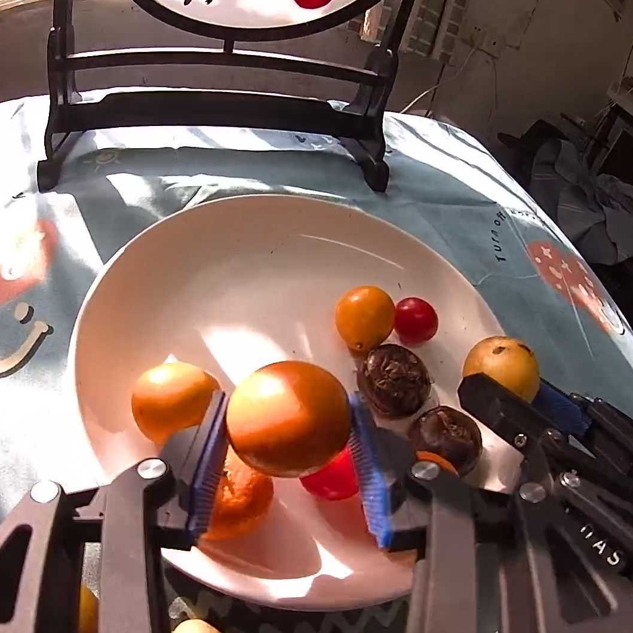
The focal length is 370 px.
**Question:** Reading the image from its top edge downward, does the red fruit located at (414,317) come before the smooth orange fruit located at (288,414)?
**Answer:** yes

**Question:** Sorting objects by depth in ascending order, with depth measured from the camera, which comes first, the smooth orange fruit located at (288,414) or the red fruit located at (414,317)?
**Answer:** the smooth orange fruit

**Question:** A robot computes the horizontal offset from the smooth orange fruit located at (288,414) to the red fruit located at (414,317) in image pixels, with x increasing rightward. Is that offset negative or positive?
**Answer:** positive

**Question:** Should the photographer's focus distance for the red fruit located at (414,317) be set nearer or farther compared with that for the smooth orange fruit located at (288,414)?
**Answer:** farther

